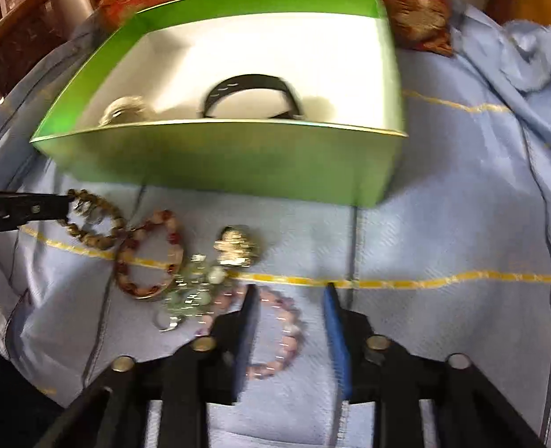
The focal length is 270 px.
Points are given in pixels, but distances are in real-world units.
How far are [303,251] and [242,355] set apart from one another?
0.082 meters

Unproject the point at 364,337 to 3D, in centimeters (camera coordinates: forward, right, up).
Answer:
(8.0, 2.9, -3.7)

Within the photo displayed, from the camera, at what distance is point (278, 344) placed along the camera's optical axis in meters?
0.134

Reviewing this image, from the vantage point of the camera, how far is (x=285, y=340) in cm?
13.4

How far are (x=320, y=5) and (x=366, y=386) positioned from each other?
11.19 inches

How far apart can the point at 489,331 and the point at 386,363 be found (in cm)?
10.5

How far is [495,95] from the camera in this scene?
0.541 feet

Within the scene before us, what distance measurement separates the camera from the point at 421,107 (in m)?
0.182

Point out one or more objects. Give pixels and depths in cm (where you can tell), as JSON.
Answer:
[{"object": "red-and-tan bracelet", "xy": [148, 257]}, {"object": "pink bead bracelet", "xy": [284, 354]}, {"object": "blue cloth", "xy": [494, 209], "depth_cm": 13.9}, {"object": "green charm", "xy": [189, 293], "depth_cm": 15.2}]

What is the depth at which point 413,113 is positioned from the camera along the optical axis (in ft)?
0.591

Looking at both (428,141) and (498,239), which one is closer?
(498,239)

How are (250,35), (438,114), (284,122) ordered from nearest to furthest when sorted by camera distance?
(284,122) → (438,114) → (250,35)

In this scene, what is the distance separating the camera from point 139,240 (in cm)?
17.1

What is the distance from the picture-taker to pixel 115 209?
0.602ft

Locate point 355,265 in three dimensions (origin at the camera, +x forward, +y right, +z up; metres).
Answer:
(0.145, 0.044, -0.023)

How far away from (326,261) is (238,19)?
0.830ft

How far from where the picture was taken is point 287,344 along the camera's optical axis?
5.24 inches

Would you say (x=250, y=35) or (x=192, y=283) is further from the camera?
(x=250, y=35)
